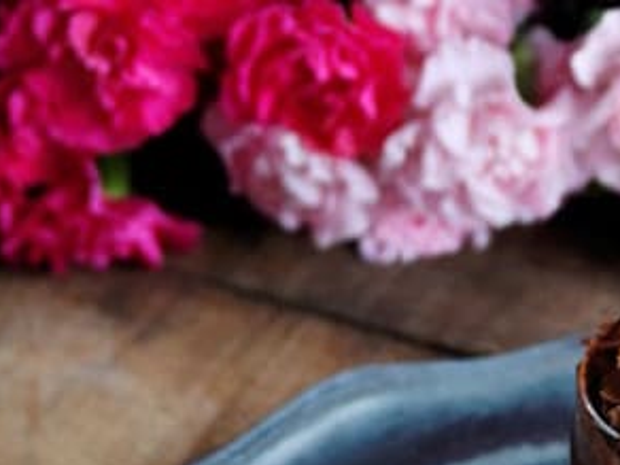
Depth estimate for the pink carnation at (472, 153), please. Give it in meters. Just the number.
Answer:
0.730
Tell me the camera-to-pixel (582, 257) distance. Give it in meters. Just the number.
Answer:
0.765
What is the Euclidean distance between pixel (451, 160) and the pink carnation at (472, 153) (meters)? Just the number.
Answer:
0.007
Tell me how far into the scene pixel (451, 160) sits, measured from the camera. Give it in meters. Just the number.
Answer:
0.734
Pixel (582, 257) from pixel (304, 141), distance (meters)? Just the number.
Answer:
0.079
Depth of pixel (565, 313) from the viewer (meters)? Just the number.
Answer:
0.745
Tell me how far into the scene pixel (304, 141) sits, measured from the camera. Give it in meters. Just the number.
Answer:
0.741
